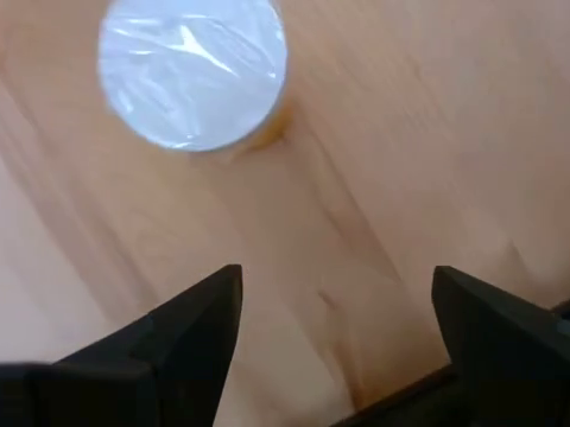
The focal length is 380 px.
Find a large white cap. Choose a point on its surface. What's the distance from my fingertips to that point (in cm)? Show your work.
Where the fingertips would meet: at (342, 277), depth ≈ 10.9 cm
Large white cap: at (192, 52), depth ≈ 8.9 cm
Forward = object depth - fingertip depth = 8.9 - 10.9 = -2.0 cm
Right of the fingertips ≈ -3.7 cm
Down from the fingertips ≈ -5.6 cm
Total distance = √(forward² + right² + down²) = √((-2.0)² + (-3.7)² + (-5.6)²) = 7.0 cm
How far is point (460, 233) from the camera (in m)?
0.155
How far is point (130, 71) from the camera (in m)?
0.088
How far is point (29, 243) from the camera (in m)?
0.164
